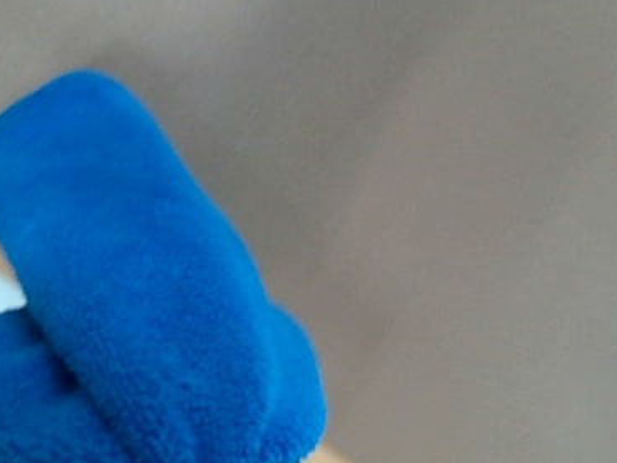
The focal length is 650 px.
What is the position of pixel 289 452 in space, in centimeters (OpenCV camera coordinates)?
(-0.3, 3.5, 10.8)

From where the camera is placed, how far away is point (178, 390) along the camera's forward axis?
0.331ft

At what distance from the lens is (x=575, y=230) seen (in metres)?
0.459

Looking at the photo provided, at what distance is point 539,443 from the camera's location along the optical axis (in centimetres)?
45.8

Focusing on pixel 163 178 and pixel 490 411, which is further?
pixel 490 411

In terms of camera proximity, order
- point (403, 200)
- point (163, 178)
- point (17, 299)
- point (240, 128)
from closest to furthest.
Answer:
point (163, 178), point (17, 299), point (240, 128), point (403, 200)

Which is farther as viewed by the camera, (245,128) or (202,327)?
(245,128)

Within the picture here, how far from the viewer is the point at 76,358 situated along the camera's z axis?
0.104 metres

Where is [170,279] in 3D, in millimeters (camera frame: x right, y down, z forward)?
(-25, 8, 116)

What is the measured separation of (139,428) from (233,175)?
268mm

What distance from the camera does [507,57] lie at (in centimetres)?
42.6

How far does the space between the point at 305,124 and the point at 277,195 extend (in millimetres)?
44

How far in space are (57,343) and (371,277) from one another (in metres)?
0.300

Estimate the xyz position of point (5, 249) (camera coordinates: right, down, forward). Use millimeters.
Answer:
(-64, 4, 134)

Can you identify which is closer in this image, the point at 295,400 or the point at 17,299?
the point at 295,400

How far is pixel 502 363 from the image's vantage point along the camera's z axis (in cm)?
44.1

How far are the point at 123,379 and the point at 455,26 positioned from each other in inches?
14.32

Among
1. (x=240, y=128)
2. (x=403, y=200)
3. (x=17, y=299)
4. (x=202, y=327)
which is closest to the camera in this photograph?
(x=202, y=327)

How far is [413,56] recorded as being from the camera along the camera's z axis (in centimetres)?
39.8

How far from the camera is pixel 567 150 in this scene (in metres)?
0.451

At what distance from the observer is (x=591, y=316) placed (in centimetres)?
46.9

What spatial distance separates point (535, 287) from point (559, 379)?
67 millimetres
